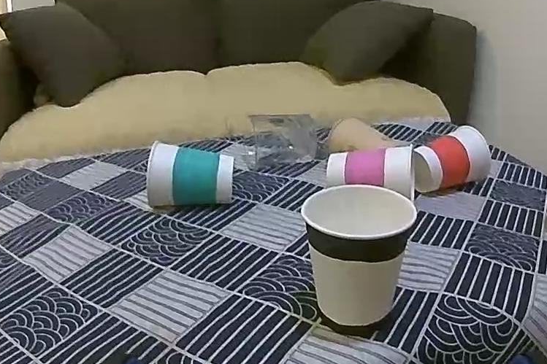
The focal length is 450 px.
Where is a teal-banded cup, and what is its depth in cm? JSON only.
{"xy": [180, 174], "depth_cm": 45.4}
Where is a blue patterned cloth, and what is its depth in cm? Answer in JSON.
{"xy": [66, 273], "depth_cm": 37.1}
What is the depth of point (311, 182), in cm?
55.6
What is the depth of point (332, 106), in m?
1.03
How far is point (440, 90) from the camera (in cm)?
117.5
